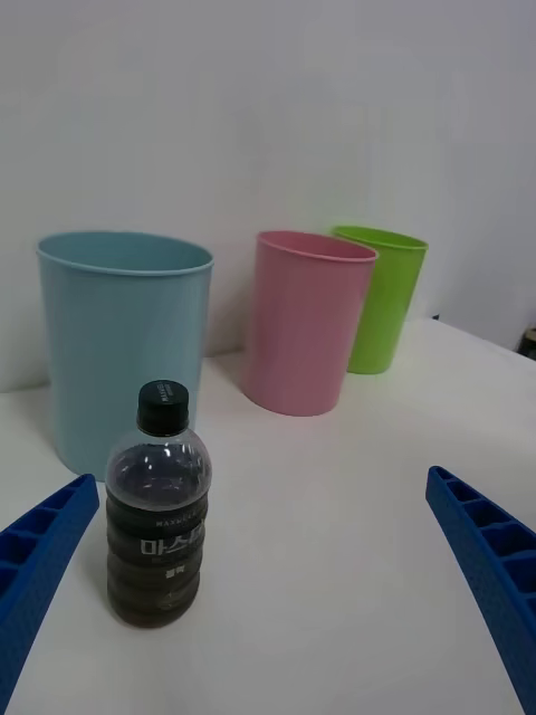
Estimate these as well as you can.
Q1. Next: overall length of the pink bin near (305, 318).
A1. 26.8 cm

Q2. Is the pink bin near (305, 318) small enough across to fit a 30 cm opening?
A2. yes

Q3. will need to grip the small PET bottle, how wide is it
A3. 6.3 cm

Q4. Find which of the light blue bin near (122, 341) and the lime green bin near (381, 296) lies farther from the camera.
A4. the lime green bin

